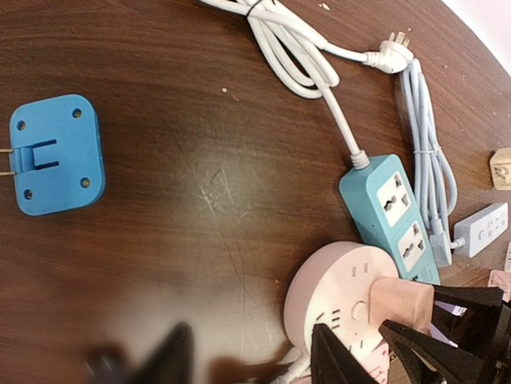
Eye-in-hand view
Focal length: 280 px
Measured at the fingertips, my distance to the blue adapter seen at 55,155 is 5.3 in.
